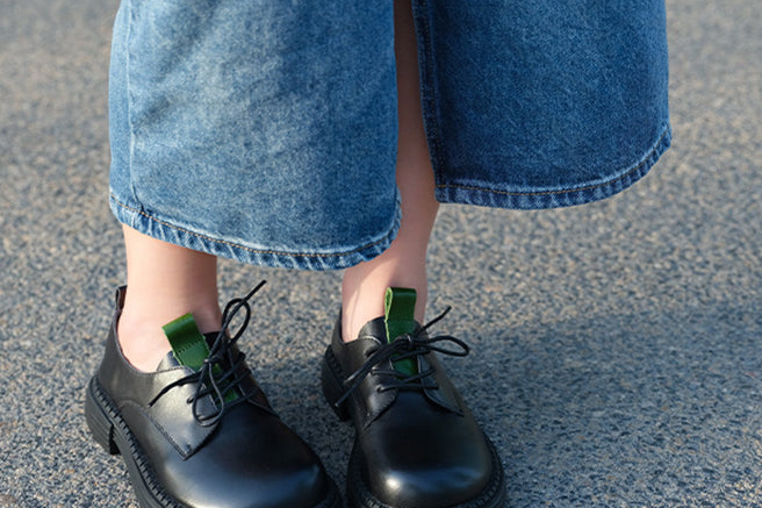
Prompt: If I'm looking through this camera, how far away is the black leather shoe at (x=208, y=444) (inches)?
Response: Roughly 52.7 inches from the viewpoint.

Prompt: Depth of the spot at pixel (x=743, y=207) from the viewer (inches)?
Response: That's 71.4 inches.

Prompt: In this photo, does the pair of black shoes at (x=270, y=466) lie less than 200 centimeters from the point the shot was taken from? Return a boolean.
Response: True

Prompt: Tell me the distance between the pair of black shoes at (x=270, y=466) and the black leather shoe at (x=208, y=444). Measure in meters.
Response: That's roughly 0.049 meters.

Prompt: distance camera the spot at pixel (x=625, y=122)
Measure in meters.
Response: 1.376 meters or so.

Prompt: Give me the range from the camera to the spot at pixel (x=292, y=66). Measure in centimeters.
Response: About 124.0 centimeters from the camera.

